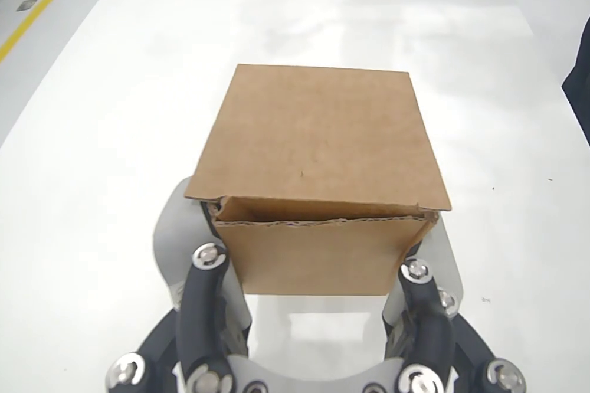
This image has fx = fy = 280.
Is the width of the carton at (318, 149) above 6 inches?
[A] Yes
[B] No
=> B
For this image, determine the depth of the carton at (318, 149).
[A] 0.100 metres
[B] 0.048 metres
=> A
